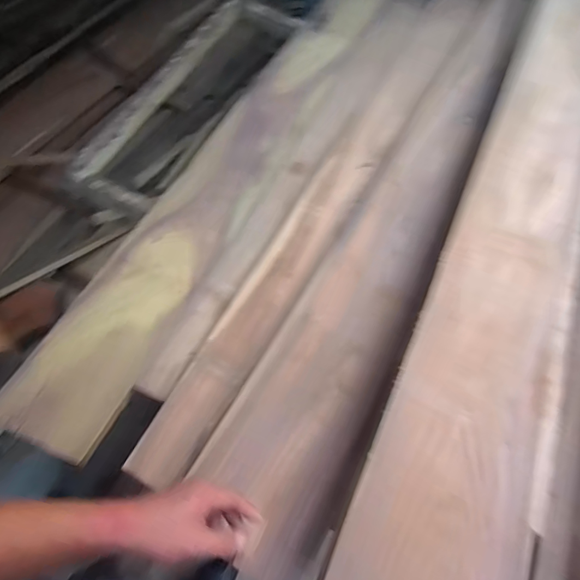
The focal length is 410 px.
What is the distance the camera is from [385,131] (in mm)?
1187

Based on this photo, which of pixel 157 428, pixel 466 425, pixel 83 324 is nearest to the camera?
pixel 466 425

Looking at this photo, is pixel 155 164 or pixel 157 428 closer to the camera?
pixel 157 428

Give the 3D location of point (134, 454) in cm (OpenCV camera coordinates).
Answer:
(-27.5, 29.0, 70.5)

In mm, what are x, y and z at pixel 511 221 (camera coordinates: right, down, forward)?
(437, -135, 831)

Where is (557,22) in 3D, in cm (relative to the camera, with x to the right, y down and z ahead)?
(78.6, -78.7, 126.3)

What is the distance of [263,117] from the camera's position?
1203 millimetres

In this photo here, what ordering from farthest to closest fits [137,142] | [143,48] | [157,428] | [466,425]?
1. [143,48]
2. [137,142]
3. [157,428]
4. [466,425]

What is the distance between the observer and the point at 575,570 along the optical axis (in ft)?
2.010

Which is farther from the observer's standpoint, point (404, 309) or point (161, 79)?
point (161, 79)

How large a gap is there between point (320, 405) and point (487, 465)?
0.902 feet

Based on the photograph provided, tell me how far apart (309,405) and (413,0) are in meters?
1.581

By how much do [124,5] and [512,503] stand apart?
2859 millimetres

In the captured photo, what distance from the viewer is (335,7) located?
152.9 cm

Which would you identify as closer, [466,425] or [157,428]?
[466,425]

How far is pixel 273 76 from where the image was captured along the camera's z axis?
4.302ft

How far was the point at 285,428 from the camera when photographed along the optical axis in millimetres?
713

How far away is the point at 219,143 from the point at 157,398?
0.714 m

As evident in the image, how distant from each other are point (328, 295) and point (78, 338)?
51.2cm

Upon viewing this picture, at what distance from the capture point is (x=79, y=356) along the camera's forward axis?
787 millimetres

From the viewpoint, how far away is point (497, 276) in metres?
0.763

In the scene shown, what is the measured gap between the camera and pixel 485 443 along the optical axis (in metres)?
0.619

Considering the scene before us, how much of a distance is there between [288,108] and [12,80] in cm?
140.0
